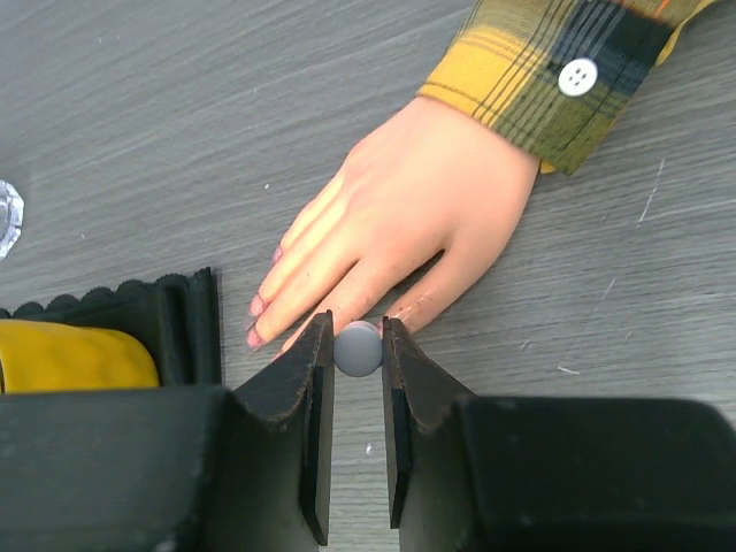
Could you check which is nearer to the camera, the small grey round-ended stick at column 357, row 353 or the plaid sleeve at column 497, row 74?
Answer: small grey round-ended stick
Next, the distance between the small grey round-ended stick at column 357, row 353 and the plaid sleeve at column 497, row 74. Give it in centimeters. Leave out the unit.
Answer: 12
